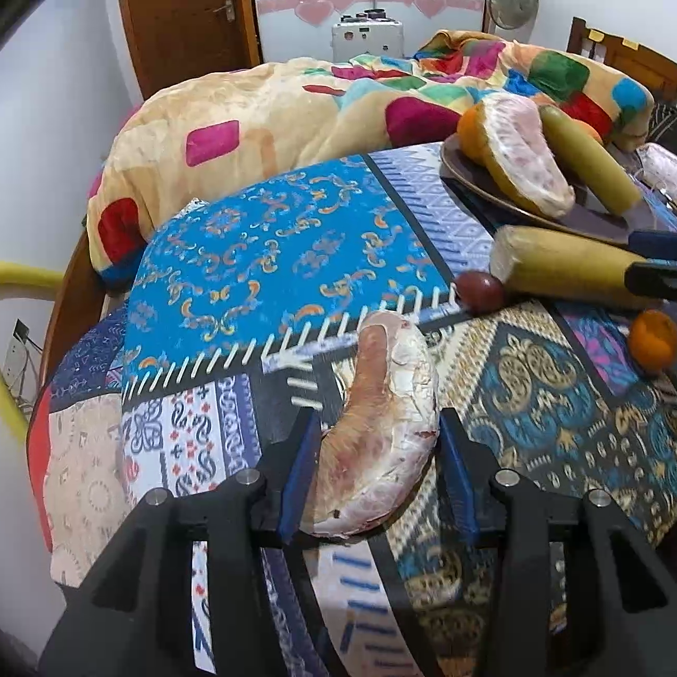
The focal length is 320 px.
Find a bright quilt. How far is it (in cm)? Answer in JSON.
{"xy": [286, 115], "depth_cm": 39.4}
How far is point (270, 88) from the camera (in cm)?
51.6
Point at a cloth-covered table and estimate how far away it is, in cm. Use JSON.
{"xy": [276, 250], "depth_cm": 19.5}
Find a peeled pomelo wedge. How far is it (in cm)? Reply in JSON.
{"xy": [380, 433], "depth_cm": 10.6}
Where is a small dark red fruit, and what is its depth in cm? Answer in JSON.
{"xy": [479, 290], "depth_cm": 15.4}
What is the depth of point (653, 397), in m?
0.12
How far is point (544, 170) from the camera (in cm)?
16.8
